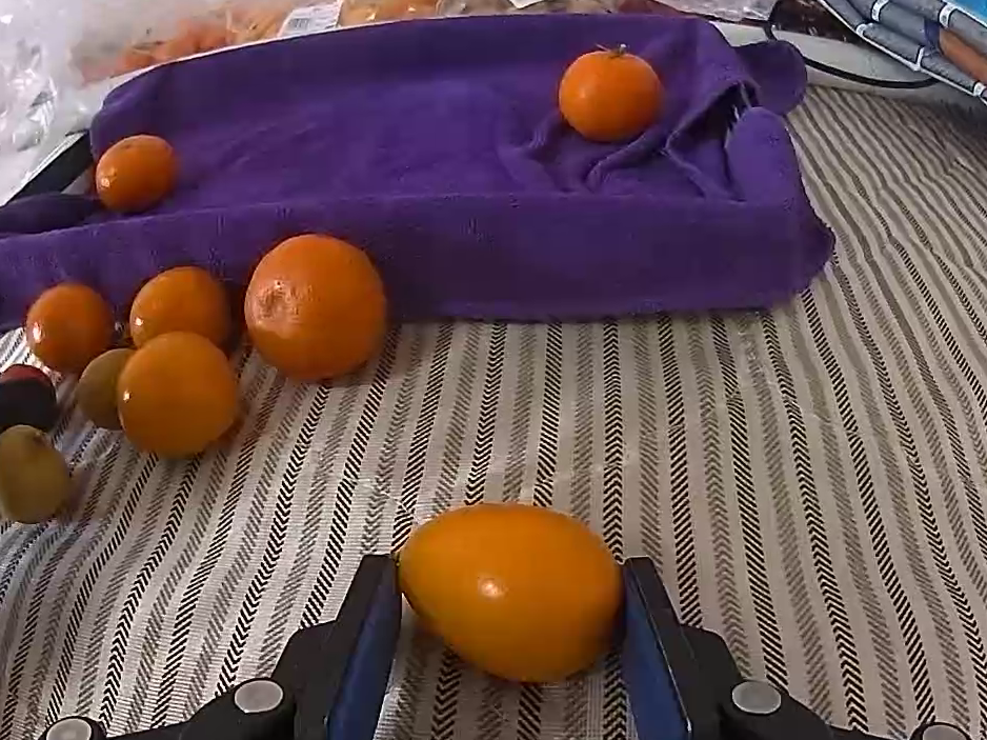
After spinning the image half a turn, is the yellowish fruit at (26, 474) on the left-hand side?
no

If the photo were flipped upside down, which of the egg-shaped orange fruit at (510, 593) or the yellowish fruit at (26, 474) would end up nearer the bottom edge?
the yellowish fruit

An instruction says 'move ___ from the egg-shaped orange fruit at (510, 593) to reach the yellowish fruit at (26, 474)' in the camera's view. Which word would make it wrong, left or right?
right

